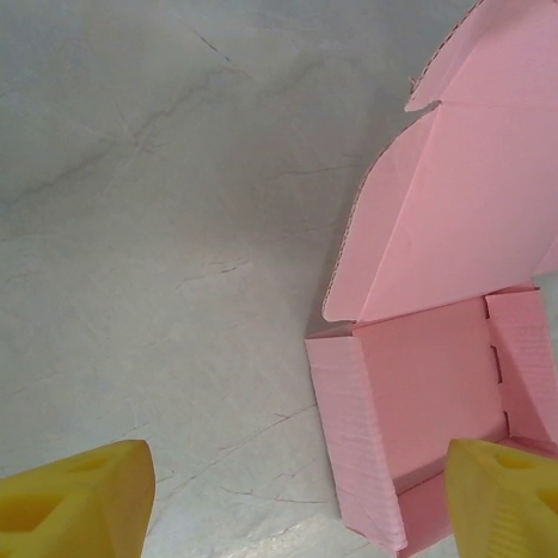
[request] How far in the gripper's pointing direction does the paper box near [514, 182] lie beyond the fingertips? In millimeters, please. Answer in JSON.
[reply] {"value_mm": 144}
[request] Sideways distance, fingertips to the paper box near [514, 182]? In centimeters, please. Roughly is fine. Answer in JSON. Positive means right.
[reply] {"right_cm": 10}
